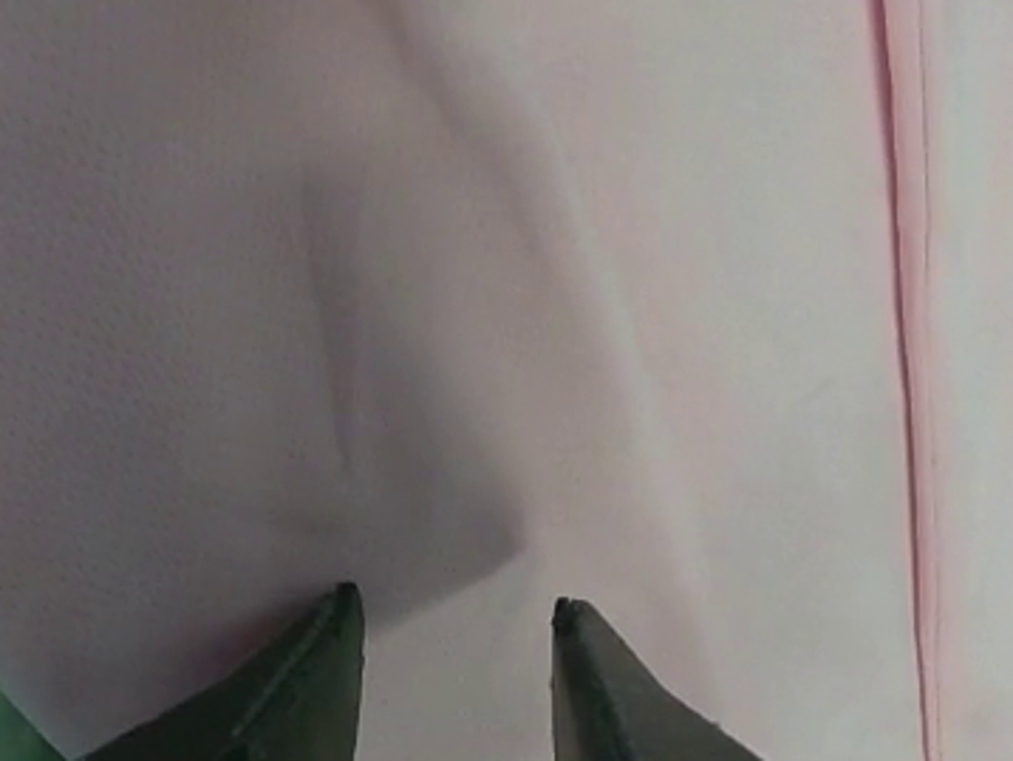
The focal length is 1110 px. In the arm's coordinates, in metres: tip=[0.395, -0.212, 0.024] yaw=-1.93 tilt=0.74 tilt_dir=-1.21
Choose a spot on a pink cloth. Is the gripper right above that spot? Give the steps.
Pink cloth: at (672, 227)
Where the gripper would land: (412, 586)
Gap right in the image ≈ 0.042 m
Gap up in the image ≈ 0.047 m
Image right, in the arm's axes = (cos(yaw), sin(yaw)) = (cos(-1.93), sin(-1.93)) = (-0.352, -0.936)
Image up, in the arm's axes = (-sin(yaw), cos(yaw)) = (0.936, -0.352)
Move = gap right · image right + gap up · image up = 0.042 · (-0.352, -0.936) + 0.047 · (0.936, -0.352) = (0.029, -0.056) m
Goal = tip + move = (0.395, -0.212) + (0.029, -0.056) = (0.424, -0.268) m
Length of the move = √(0.029² + (-0.056)²) = 0.063 m
Lined up (within 0.02 m)? 0.063 ≥ 0.02, so no
